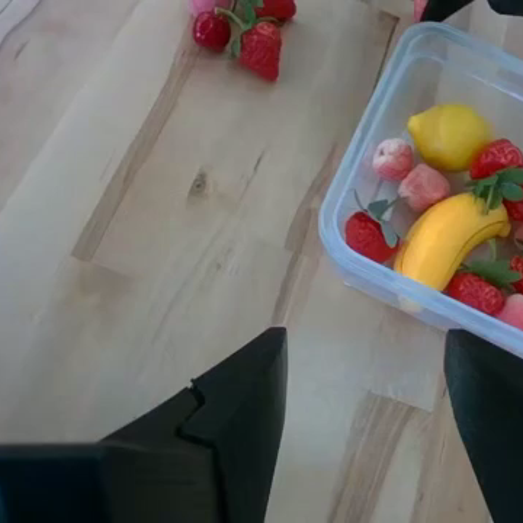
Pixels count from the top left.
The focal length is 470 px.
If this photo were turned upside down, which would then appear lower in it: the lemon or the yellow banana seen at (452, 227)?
the lemon
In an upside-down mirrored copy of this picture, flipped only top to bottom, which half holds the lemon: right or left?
right
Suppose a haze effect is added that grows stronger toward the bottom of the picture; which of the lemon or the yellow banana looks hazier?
the yellow banana
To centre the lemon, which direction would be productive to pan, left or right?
right
